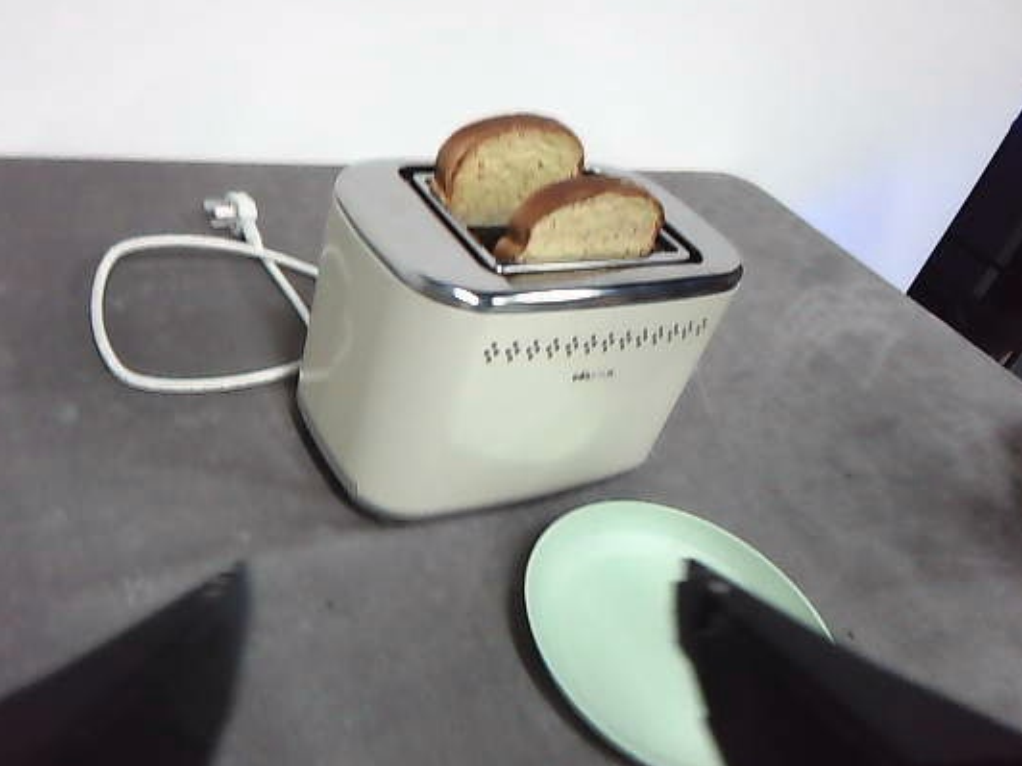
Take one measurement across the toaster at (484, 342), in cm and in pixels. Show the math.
Physical size ~ 24.8 cm
Edge pixels: (308, 336), (701, 351)
Apparent size = sqrt((701 - 308)**2 + (351 - 336)**2) = 393 px
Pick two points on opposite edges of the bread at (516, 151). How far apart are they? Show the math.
Physical size ~ 8.7 cm
Edge pixels: (444, 202), (558, 123)
Apparent size = sqrt((558 - 444)**2 + (202 - 123)**2) = 139 px
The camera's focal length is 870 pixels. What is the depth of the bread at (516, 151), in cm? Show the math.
Distance from the camera = focal length * physical size / apparent size = 870 * 8.7 / 139 = 54.5 cm
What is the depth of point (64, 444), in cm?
53.2
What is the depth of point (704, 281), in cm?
50.8
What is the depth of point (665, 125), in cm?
114.2
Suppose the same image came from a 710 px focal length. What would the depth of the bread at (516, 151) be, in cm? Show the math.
Distance from the camera = focal length * physical size / apparent size = 710 * 8.7 / 139 = 44.4 cm
